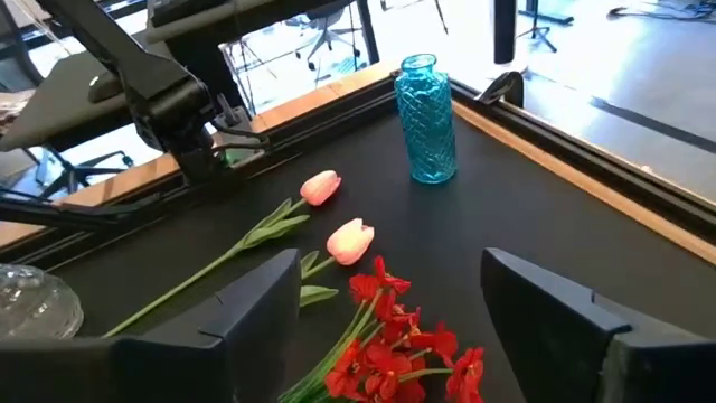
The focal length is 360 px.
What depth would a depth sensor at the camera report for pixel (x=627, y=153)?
Approx. 1625 mm

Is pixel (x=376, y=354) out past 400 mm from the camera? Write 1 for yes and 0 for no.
0

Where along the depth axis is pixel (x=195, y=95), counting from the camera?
Approx. 422 mm

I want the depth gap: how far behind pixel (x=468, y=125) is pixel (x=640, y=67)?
Approx. 1631 mm

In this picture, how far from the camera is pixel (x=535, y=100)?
Approx. 2103 mm

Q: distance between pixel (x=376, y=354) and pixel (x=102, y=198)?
Approx. 521 mm

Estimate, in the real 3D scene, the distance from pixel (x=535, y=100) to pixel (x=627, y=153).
Approx. 638 mm

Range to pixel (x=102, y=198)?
Approx. 548 mm

